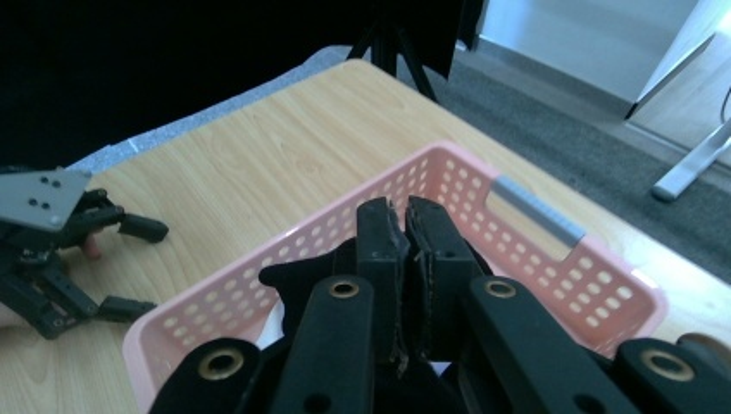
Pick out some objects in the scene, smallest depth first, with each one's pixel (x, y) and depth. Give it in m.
- pink plastic basket: [588, 288], 0.282 m
- black tripod: [385, 38], 1.401 m

